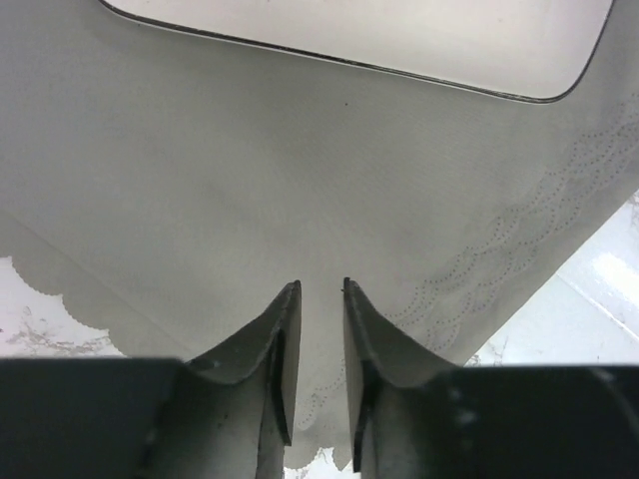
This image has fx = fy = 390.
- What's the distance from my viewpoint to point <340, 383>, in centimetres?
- Maybe 27.3 centimetres.
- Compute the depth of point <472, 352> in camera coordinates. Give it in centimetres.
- Approximately 26.7 centimetres.
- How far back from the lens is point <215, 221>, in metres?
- About 0.241 metres.
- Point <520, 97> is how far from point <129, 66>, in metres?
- About 0.217 metres apart.
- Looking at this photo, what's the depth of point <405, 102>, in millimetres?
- Somewhere near 223 millimetres.
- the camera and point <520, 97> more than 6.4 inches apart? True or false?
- True
